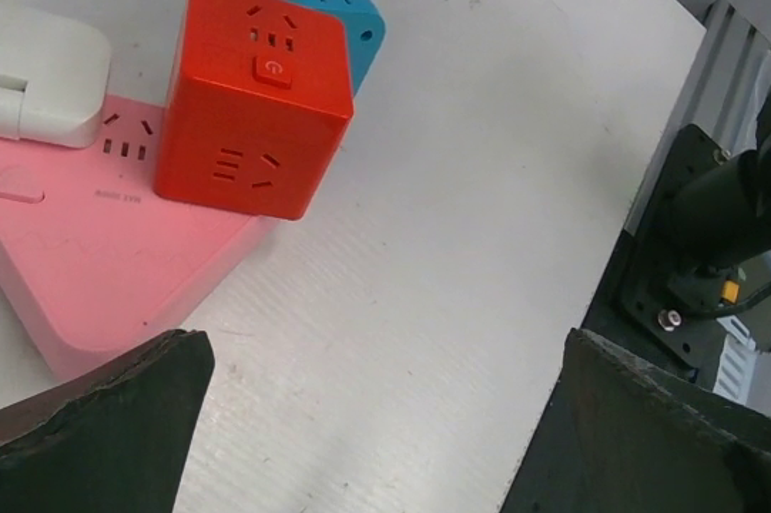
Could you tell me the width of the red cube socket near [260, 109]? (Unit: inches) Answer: 2.3
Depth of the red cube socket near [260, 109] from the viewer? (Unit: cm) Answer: 20.2
